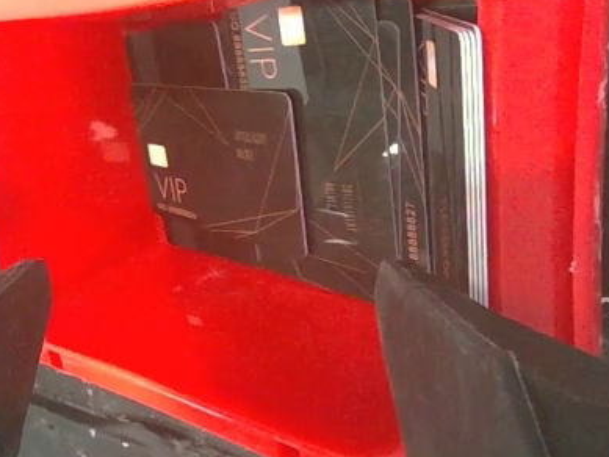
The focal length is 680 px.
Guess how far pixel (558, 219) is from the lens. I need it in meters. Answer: Roughly 0.151 m from the viewpoint.
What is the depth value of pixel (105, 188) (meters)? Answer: I'd estimate 0.246 m.
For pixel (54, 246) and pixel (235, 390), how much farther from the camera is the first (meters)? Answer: I'd say 0.048 m.
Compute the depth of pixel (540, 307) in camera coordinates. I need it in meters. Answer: Maybe 0.159 m.
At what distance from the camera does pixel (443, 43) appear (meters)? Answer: About 0.155 m.
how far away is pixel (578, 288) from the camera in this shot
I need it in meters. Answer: Looks like 0.160 m.
